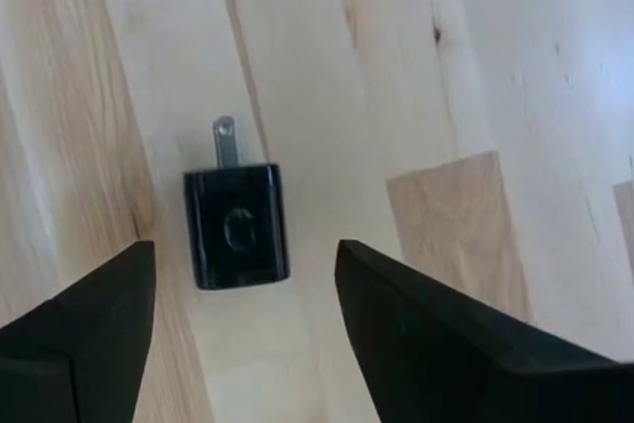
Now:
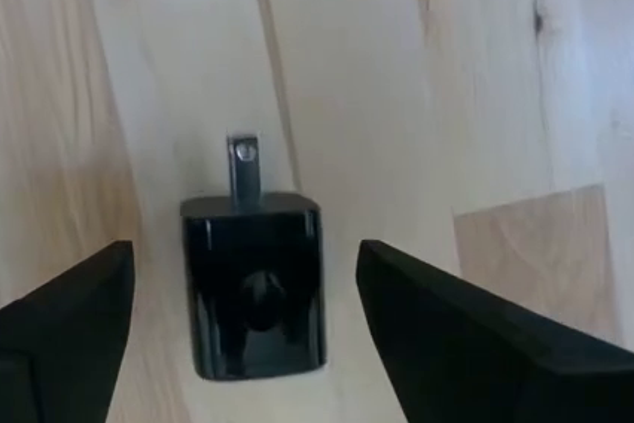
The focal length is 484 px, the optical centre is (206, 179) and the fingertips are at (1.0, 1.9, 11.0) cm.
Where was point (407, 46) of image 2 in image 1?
[342, 58]
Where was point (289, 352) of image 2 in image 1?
[261, 267]
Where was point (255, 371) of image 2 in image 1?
[237, 282]
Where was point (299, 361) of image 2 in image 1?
[269, 274]
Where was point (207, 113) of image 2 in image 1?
[199, 110]
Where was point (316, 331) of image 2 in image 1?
[279, 252]
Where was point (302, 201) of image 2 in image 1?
[269, 164]
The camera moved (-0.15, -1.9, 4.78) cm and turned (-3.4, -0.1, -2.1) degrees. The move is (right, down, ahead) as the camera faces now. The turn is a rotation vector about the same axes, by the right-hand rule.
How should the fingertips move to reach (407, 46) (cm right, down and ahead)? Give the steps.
Match in image 1: (342, 58)
Lens distortion: small
Corrected for the turn = (342, 58) rotated by (3.4, 0.1, 2.1) degrees = (350, 32)
Parallax in x = 350 - 407 = -57 px
Pixels from centre = 350 - 206 = 144 px
Depth = (focal length * move right - pixels from centre * move ahead) / parallax = (484 * (-0.15) - 144 * 4.78) / (-57) = (-72.6 - 688.32) / (-57) = -760.92 / (-57) = 13.3 cm
Right of the camera = (x - centre x) * depth / focal length = (407 - 206) * 13.3 / 484 = 5.5 cm
Down from the camera = (y - centre y) * depth / focal length = (46 - 179) * 13.3 / 484 = -3.7 cm
From the fingertips = (right, down, depth) - fingertips = (5.5, -3.7, 13.3) - (1.0, 1.9, 11.0) = (4.5, -5.6, 2.3) cm
Between the fingers? no
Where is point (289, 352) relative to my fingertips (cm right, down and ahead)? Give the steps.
Match in image 1: (261, 267)
Lens distortion: small
Corrected for the turn = (261, 267) rotated by (3.4, 0.1, 2.1) degrees = (259, 240)
Parallax in y = 240 - 352 = -112 px
Pixels from centre = 240 - 179 = 61 px
Depth = (focal length * move down - pixels from centre * move ahead) / parallax = (484 * (-1.9) - 61 * 4.78) / (-112) = (-919.6 - 291.58) / (-112) = -1211.18 / (-112) = 10.8 cm
Right of the camera = (x - centre x) * depth / focal length = (289 - 206) * 10.8 / 484 = 1.9 cm
Down from the camera = (y - centre y) * depth / focal length = (352 - 179) * 10.8 / 484 = 3.9 cm
From the fingertips = (right, down, depth) - fingertips = (1.9, 3.9, 10.8) - (1.0, 1.9, 11.0) = (0.9, 2.0, -0.2) cm
Between the fingers? no
